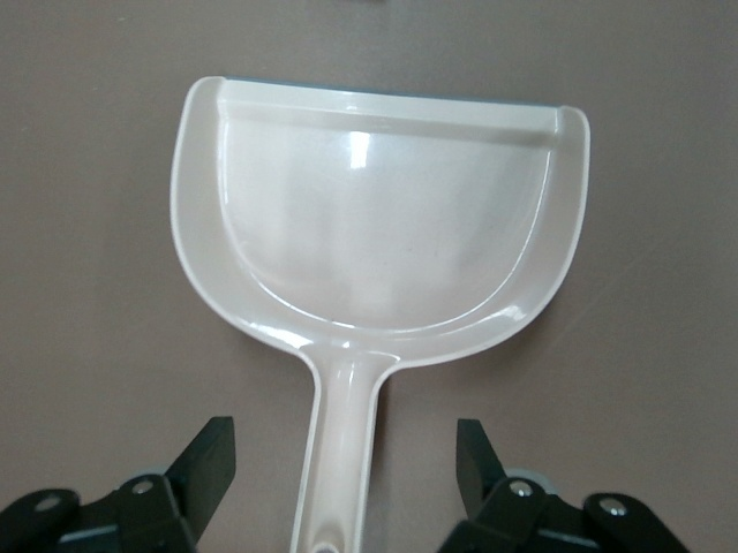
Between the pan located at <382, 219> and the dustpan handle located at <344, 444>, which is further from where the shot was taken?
the pan
